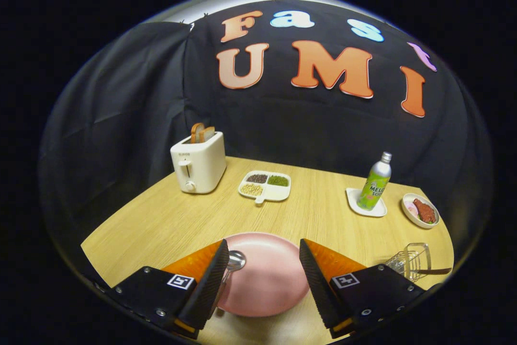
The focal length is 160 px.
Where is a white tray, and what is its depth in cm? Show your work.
Position in the image: (265, 186)
Opposite edges: (239, 185), (290, 190)
Size in pixels = sqrt((290 - 239)**2 + (190 - 185)**2) = 51 px
True size ~ 16.5 cm
Depth = focal length * true size / size in pixels = 160 * 16.5 / 51 = 51.8 cm
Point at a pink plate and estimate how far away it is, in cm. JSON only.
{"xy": [270, 282], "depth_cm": 22.2}
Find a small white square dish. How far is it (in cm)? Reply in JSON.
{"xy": [354, 201], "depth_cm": 45.0}
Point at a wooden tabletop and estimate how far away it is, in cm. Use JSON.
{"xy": [184, 221], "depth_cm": 36.0}
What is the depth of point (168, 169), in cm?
85.3
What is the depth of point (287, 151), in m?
0.771
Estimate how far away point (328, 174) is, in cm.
64.2
